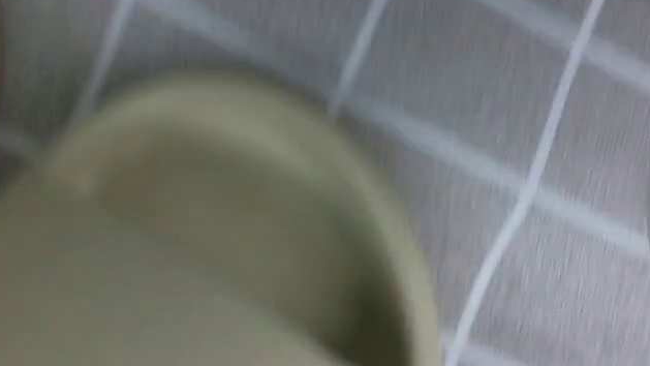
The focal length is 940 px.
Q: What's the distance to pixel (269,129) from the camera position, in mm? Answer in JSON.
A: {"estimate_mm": 192}
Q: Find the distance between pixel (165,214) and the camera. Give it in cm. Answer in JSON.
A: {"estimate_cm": 19}
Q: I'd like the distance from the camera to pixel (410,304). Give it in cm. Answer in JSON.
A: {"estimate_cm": 19}
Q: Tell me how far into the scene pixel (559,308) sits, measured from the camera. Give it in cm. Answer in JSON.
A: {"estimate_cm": 22}
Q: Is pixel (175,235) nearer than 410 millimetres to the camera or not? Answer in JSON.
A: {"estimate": true}
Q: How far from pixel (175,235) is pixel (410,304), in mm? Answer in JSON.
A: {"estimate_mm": 49}
